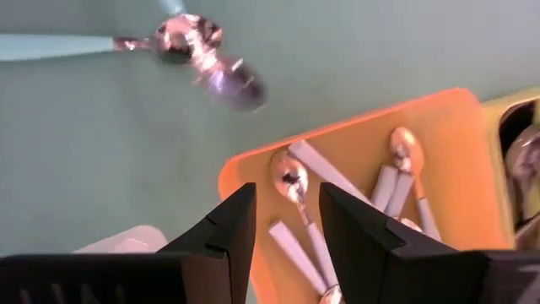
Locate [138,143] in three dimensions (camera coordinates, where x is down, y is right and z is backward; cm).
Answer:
(-0.7, -10.9, -23.1)

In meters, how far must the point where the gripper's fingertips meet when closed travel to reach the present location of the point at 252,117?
0.140

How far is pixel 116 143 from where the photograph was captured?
0.752 ft

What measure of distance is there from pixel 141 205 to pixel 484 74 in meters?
0.336

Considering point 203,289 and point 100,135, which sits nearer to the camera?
point 203,289

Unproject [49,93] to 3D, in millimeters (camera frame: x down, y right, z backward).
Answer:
(-47, -176, -218)

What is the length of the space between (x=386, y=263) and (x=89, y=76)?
0.249m

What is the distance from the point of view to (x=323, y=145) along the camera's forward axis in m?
0.247

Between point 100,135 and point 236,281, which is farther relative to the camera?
point 100,135

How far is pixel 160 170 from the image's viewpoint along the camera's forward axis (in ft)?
0.774

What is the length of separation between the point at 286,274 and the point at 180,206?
0.385 feet

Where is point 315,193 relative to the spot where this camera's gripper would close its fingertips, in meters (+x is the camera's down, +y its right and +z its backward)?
(0.020, 0.033, -0.141)

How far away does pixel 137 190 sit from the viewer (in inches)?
9.29

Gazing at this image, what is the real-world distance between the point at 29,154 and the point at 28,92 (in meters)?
0.050

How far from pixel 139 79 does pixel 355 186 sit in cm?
21.0

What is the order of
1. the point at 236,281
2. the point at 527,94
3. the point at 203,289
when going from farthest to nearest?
1. the point at 527,94
2. the point at 236,281
3. the point at 203,289

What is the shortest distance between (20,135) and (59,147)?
0.098 ft

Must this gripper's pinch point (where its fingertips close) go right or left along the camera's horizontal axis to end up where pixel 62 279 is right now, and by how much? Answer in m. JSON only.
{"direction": "left", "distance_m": 0.036}

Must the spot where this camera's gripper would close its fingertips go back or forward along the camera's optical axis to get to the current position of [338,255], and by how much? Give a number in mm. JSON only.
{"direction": "back", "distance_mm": 22}

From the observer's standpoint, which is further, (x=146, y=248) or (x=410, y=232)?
(x=146, y=248)

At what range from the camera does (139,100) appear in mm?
226

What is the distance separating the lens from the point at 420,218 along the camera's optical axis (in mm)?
259

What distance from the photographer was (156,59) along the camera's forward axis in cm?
22.4

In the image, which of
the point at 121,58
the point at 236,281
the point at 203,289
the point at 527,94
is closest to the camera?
the point at 203,289

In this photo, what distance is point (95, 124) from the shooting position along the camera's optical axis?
0.738 feet

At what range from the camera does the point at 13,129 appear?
0.218 meters

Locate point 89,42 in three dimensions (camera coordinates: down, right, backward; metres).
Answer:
(-0.087, -0.142, -0.215)
